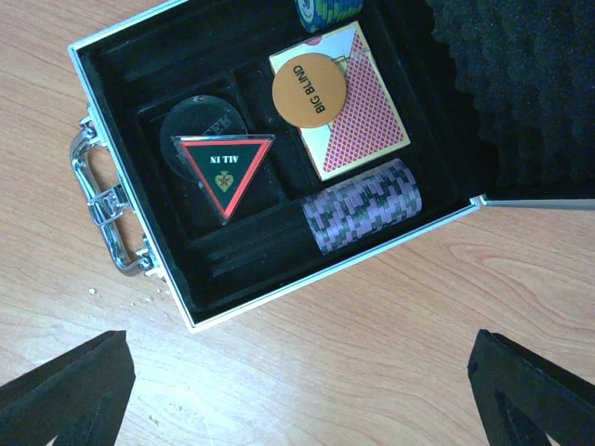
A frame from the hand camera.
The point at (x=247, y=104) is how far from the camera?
25.5 cm

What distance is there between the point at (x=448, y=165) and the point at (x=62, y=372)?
22.5 cm

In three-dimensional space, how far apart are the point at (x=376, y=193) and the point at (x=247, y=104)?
11.1 cm

